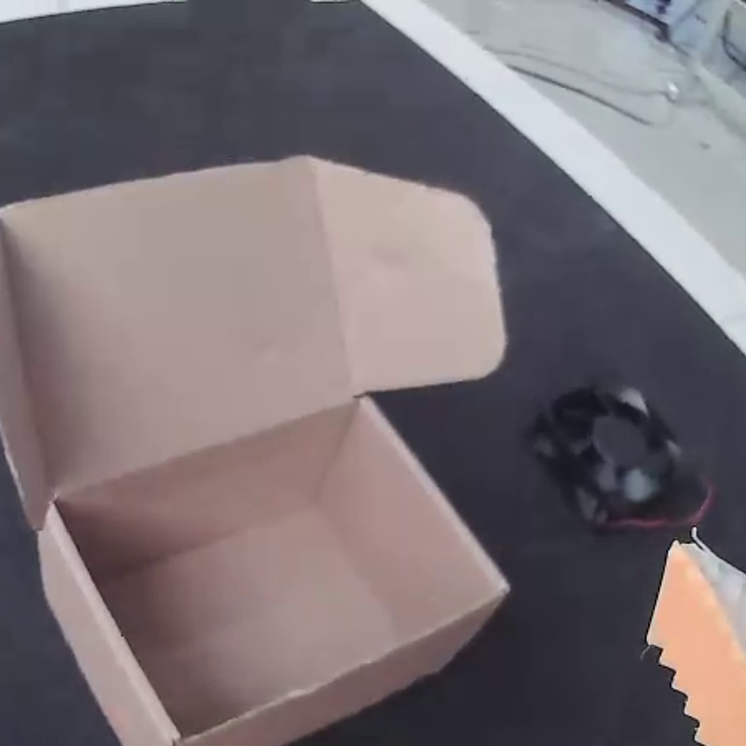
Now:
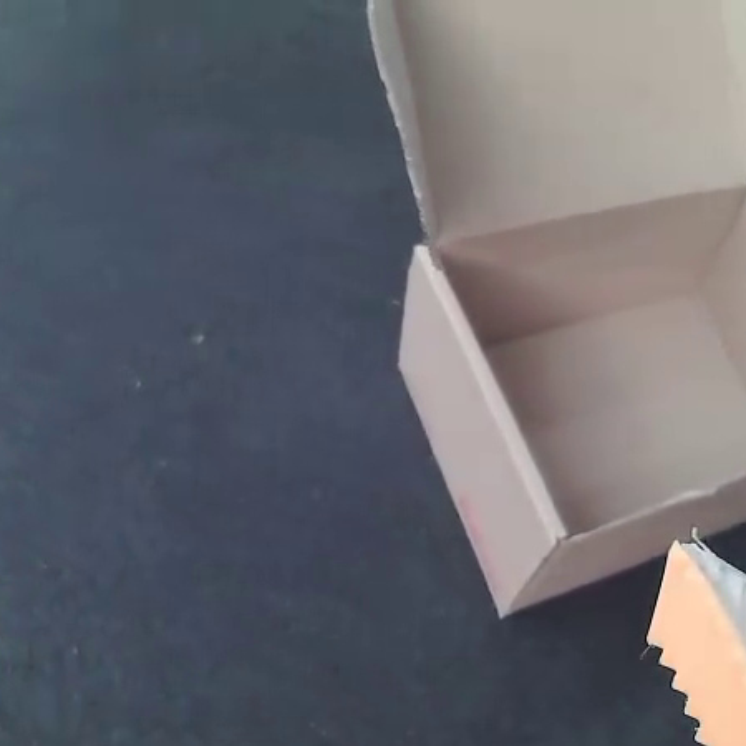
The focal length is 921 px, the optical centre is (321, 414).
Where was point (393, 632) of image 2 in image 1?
out of view
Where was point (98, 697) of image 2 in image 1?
out of view
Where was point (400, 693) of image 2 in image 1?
out of view
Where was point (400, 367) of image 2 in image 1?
[45, 594]
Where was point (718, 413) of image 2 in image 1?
[343, 610]
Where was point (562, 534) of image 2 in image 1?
[177, 737]
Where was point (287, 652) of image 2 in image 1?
out of view
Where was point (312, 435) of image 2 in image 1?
out of view
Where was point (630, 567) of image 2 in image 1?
out of view
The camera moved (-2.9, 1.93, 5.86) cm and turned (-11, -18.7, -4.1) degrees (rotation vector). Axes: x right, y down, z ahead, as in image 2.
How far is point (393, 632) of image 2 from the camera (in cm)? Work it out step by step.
In image 1: out of view, so can't triangulate
Estimated depth ≈ 36.2 cm
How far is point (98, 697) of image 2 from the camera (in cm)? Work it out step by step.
In image 1: out of view, so can't triangulate
Estimated depth ≈ 34.5 cm
